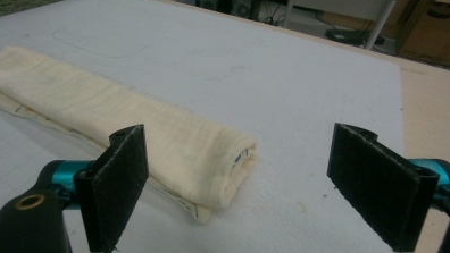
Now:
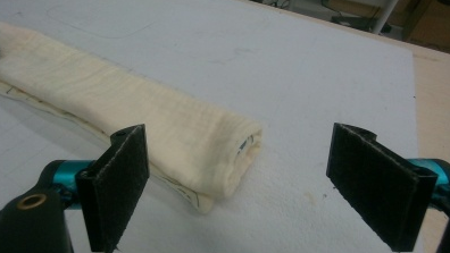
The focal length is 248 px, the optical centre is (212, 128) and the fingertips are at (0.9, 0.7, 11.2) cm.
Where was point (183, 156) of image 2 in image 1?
[183, 170]
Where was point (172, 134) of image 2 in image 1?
[172, 149]
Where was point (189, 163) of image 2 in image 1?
[188, 177]
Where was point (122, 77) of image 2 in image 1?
[124, 95]
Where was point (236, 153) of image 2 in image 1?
[232, 166]
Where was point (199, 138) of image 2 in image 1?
[197, 153]
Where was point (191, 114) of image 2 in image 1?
[190, 129]
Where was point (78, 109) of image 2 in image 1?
[85, 127]
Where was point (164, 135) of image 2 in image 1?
[164, 151]
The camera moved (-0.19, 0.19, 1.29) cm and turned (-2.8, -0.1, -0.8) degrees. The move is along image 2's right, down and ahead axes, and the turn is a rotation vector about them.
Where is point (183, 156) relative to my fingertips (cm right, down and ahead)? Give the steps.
In image 1: (183, 170)
Lens distortion: small
Without the rotation = (183, 170) rotated by (2.8, 0.1, 0.8) degrees = (183, 157)
Disparity in y = 157 - 156 = 1 px, too small to triangulate
Depth by eye ~ 16.9 cm
Right of the camera = (x - centre x) * depth / focal length = (183 - 212) * 16.9 / 248 = -2.0 cm
Down from the camera = (y - centre y) * depth / focal length = (156 - 128) * 16.9 / 248 = 1.9 cm
Offset = (right, down, depth) - fingertips = (-2.0, 1.9, 16.9) - (0.9, 0.7, 11.2) = (-2.9, 1.2, 5.7) cm
Is that point where the fingertips would close? no
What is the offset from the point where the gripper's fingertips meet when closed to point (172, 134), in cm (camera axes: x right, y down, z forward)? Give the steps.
In image 1: (172, 149)
Lens distortion: small
Without the rotation = (172, 149) rotated by (2.8, 0.1, 0.8) degrees = (172, 136)
Disparity in y = 136 - 134 = 2 px, too small to triangulate
Depth by eye ~ 18.1 cm
Right of the camera = (x - centre x) * depth / focal length = (172 - 212) * 18.1 / 248 = -2.9 cm
Down from the camera = (y - centre y) * depth / focal length = (134 - 128) * 18.1 / 248 = 0.4 cm
Offset = (right, down, depth) - fingertips = (-2.9, 0.4, 18.1) - (0.9, 0.7, 11.2) = (-3.8, -0.3, 6.9) cm
Is that point where the fingertips would close? no
